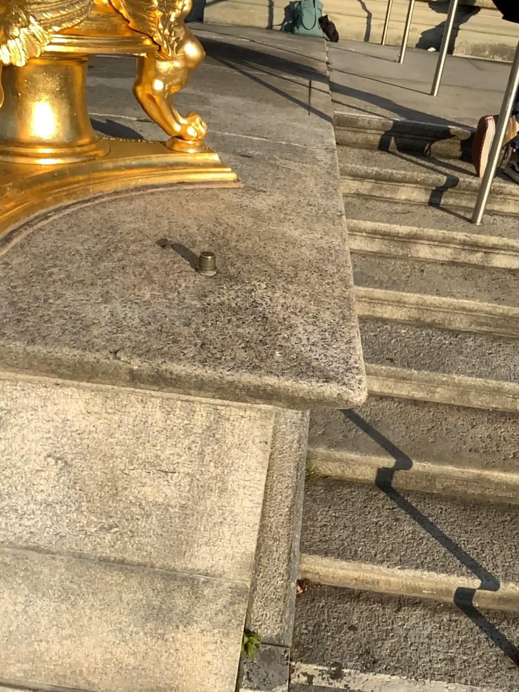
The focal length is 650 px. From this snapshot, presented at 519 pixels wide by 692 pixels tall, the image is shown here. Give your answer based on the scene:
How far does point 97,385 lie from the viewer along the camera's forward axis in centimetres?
105

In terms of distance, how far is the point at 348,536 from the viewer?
1.85 m

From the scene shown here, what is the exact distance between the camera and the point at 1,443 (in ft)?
3.79

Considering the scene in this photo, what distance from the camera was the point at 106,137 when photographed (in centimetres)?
158

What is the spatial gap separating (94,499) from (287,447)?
14.6 inches

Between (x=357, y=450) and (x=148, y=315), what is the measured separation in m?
1.21

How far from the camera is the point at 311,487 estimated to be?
6.70 feet

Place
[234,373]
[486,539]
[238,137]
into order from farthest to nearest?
1. [238,137]
2. [486,539]
3. [234,373]

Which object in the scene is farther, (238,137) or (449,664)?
(238,137)

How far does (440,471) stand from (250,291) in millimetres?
1164

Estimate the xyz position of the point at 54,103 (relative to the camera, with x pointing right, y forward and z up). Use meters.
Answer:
(-0.43, 1.36, 0.51)

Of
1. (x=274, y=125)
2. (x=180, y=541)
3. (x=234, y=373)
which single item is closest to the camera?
(x=234, y=373)

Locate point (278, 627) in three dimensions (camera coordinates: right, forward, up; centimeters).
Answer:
(5, 166, -71)

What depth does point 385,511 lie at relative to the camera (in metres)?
1.96

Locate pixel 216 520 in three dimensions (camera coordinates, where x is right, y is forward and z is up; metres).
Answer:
(-0.08, 1.20, -0.32)

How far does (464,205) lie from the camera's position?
2.80 metres

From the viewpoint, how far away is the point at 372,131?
2981 millimetres

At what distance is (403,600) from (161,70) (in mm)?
1521

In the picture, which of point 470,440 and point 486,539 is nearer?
point 486,539

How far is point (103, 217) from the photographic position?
132 centimetres

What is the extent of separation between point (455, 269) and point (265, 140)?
94cm

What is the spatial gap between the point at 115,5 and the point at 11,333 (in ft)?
2.37

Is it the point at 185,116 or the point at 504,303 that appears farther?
the point at 504,303
